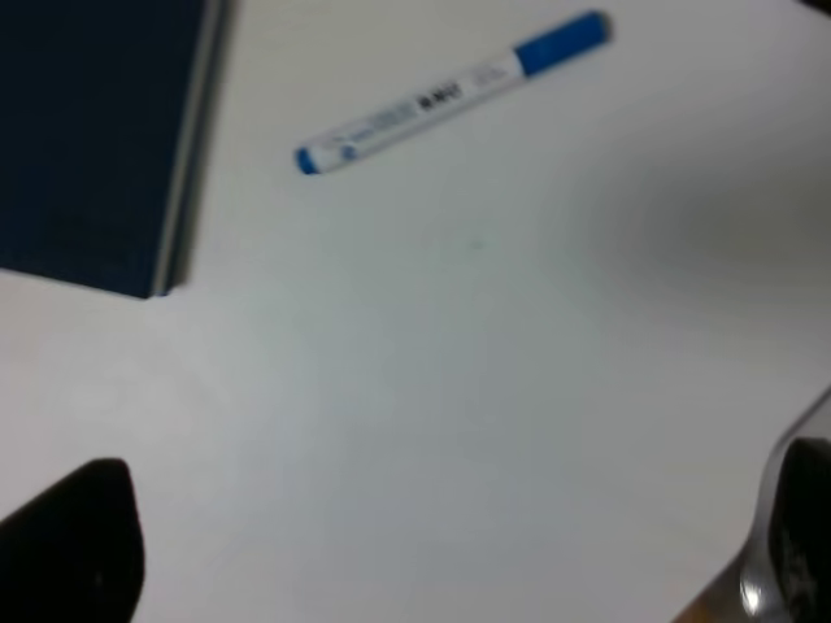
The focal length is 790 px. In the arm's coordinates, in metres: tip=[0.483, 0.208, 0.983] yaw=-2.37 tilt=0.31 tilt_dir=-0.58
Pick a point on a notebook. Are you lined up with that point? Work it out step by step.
Notebook: pixel (105, 78)
Where the gripper would land: (465, 329)
Offset right in the image ≈ -0.160 m
Offset up in the image ≈ 0.115 m
Image right, in the arm's axes = (cos(yaw), sin(yaw)) = (cos(-2.37), sin(-2.37)) = (-0.717, -0.697)
Image up, in the arm's axes = (-sin(yaw), cos(yaw)) = (0.697, -0.717)
Move = offset right · image right + offset up · image up = -0.160 · (-0.717, -0.697) + 0.115 · (0.697, -0.717) = (0.195, 0.029) m
Goal = tip + move = (0.483, 0.208) + (0.195, 0.029) = (0.678, 0.237) m
Length of the move = √(0.195² + 0.029²) = 0.197 m
Lined up (within 0.02 m)? 0.197 ≥ 0.02, so no
